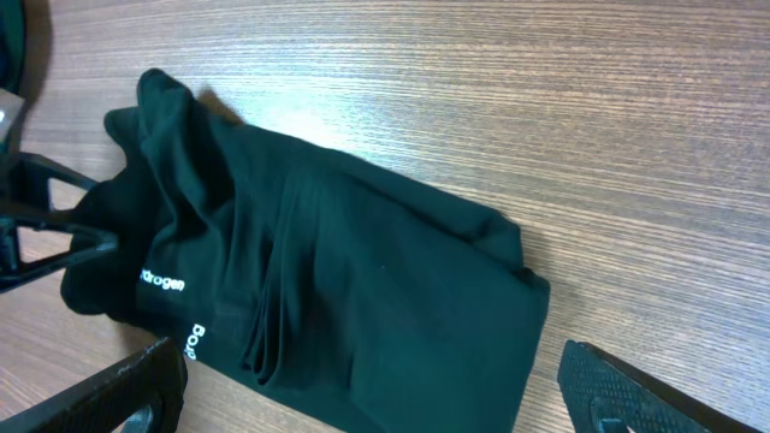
- Compute the distance from the fingertips to the fabric seen at (335, 282).
- 16.9 centimeters.
